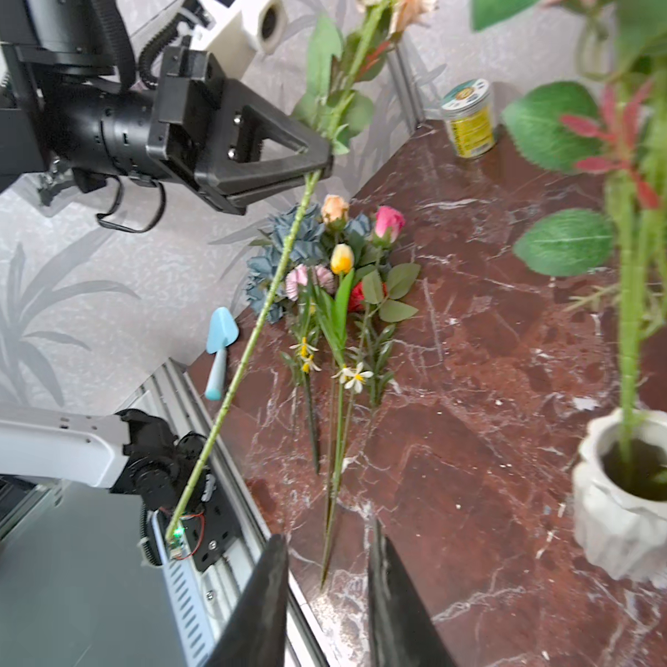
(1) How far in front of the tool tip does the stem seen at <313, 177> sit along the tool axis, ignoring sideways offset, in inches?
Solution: 8.7 inches.
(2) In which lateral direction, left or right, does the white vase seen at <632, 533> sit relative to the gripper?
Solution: The white vase seen at <632, 533>? right.
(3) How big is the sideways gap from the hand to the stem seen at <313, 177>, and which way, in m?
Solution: About 0.011 metres to the left.
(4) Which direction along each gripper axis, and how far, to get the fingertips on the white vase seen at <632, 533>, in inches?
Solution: Shift 6.3 inches to the right, 3.4 inches down and 2.8 inches forward.
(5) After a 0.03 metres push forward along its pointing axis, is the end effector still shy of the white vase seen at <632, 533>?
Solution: Yep
